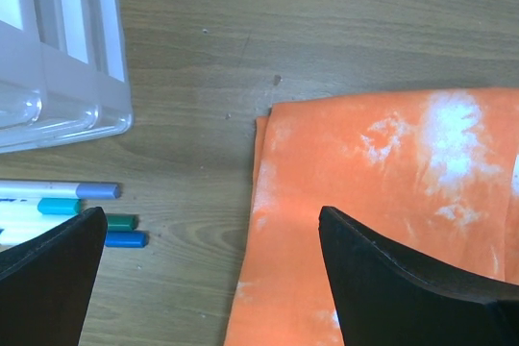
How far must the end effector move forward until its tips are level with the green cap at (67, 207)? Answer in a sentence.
The forward distance from the fingertips along the gripper's pointing direction to the green cap at (67, 207) is 85 mm.
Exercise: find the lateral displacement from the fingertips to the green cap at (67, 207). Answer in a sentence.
The left/right displacement of the green cap at (67, 207) relative to the tool tip is 117 mm left.
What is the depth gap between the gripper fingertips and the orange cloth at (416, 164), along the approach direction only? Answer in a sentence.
The along-axis distance from the fingertips to the orange cloth at (416, 164) works out to 81 mm.
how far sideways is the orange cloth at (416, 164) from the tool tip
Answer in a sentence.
The left-right offset of the orange cloth at (416, 164) with respect to the end effector is 135 mm right.
